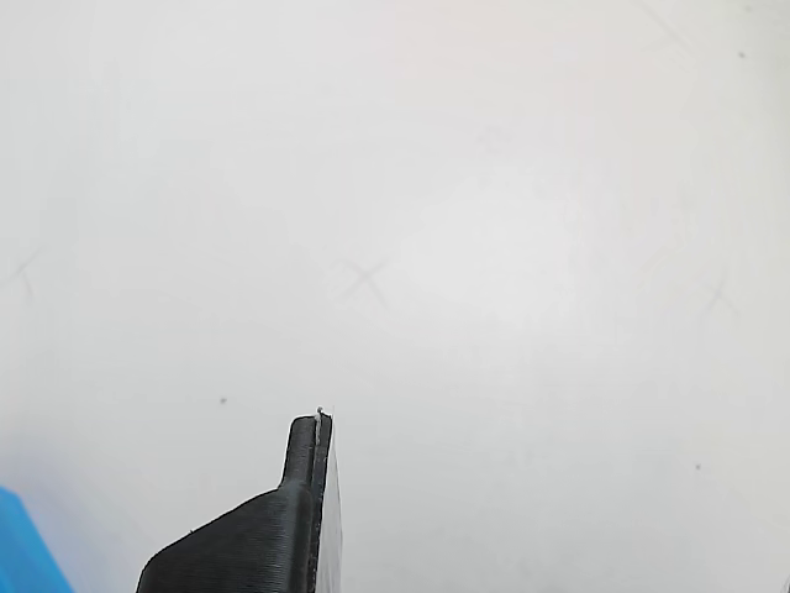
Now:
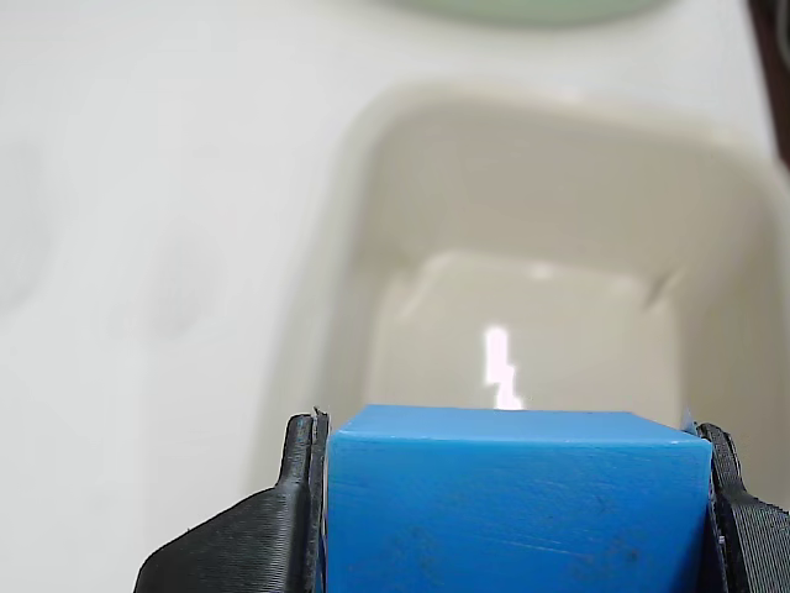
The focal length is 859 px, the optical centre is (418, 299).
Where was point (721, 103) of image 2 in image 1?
out of view
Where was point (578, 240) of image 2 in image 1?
out of view
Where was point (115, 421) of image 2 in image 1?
out of view
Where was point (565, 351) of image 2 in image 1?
out of view
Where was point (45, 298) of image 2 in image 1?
out of view
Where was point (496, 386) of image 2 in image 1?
out of view
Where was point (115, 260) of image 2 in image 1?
out of view
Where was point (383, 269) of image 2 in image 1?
out of view
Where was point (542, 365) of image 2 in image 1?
out of view
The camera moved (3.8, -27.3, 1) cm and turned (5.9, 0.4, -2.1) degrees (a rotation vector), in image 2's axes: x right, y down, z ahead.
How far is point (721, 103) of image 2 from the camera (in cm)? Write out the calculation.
In image 1: out of view, so can't triangulate
Estimated depth ≈ 49.9 cm
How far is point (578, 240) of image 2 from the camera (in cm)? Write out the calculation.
In image 1: out of view, so can't triangulate
Estimated depth ≈ 41.2 cm
